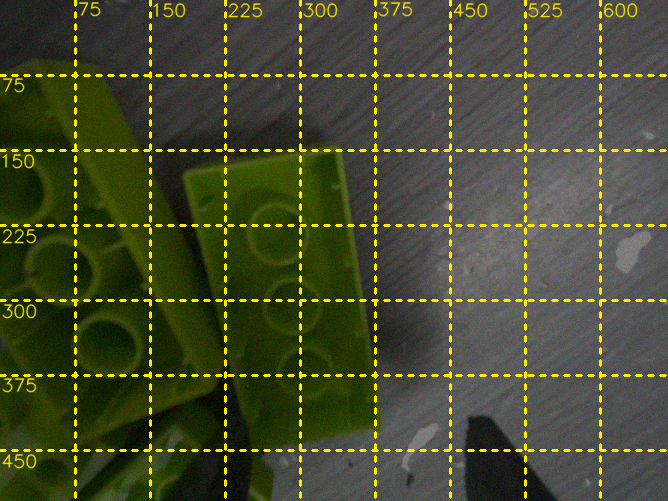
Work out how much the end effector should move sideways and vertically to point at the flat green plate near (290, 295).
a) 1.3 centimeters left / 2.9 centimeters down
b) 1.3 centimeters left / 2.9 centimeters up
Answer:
b)
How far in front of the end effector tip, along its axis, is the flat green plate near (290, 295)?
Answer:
1.5 centimeters
